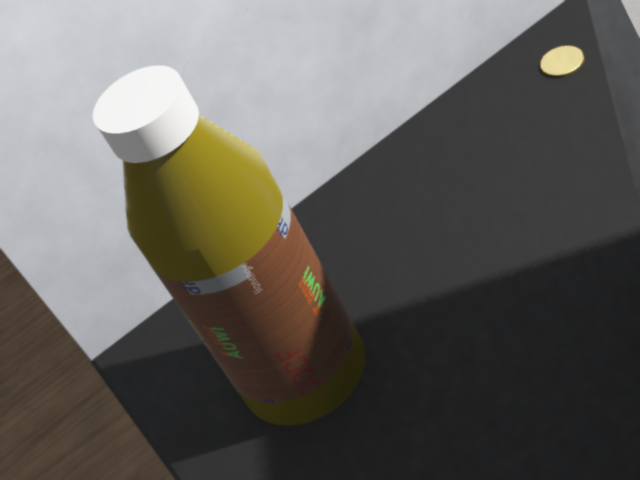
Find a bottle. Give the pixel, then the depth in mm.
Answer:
(230,251), 392 mm

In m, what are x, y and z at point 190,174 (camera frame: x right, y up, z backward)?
(-0.040, 0.020, -0.381)

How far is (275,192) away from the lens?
15.92 inches

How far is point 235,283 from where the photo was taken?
1.316ft

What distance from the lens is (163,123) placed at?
0.368 meters

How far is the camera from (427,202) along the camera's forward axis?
511mm

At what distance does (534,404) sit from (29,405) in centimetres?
153.5

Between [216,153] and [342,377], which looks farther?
[342,377]

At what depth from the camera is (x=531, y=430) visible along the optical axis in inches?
16.48

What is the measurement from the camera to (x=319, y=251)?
20.27 inches

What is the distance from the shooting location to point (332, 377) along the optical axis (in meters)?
0.447

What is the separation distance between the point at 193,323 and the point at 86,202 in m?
0.455

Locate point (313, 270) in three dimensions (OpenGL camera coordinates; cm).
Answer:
(-0.2, -1.1, -42.7)

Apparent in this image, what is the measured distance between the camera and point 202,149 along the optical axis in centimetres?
38.2

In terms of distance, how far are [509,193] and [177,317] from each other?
14.9 centimetres

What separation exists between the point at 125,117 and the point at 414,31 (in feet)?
1.980

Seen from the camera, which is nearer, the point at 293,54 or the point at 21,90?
the point at 21,90

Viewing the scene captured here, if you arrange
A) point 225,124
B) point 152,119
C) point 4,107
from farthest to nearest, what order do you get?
point 225,124
point 4,107
point 152,119
